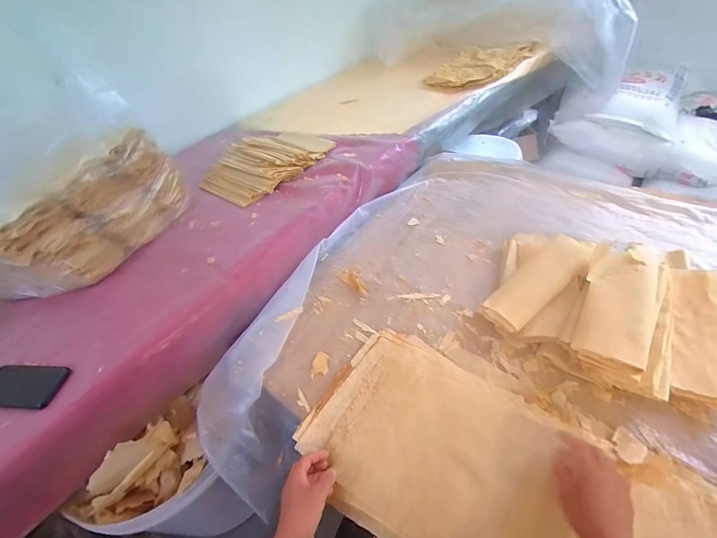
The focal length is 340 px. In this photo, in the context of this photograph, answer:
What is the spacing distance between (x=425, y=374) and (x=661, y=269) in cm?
50.6

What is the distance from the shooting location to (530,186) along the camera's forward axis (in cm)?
101.2

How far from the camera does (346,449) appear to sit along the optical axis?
1.898 feet

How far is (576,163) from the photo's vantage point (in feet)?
5.143

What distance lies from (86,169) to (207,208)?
0.902 ft

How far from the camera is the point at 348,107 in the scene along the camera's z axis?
1.344 m

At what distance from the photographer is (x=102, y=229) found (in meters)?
0.777

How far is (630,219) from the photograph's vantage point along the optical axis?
0.855 meters

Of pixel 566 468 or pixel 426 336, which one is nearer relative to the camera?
pixel 566 468

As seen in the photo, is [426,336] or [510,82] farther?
[510,82]

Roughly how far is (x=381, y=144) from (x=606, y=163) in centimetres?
115.1

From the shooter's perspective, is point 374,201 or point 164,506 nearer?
point 164,506

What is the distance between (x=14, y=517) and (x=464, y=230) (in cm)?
106.1

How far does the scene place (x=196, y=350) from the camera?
0.732m

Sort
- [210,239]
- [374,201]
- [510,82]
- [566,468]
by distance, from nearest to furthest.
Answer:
[566,468]
[210,239]
[374,201]
[510,82]

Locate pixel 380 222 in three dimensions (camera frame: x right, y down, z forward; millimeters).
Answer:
(65, -136, 994)

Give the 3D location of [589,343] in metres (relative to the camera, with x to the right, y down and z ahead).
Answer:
(0.391, 0.126, 0.569)

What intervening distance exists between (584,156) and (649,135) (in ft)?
0.749

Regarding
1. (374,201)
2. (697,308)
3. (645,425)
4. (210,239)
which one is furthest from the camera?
(374,201)

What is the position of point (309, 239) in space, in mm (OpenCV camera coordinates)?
(-127, -78, 881)

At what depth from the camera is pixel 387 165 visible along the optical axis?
102.1 centimetres

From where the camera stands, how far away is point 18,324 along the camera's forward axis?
2.616ft

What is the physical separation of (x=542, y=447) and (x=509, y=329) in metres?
0.212
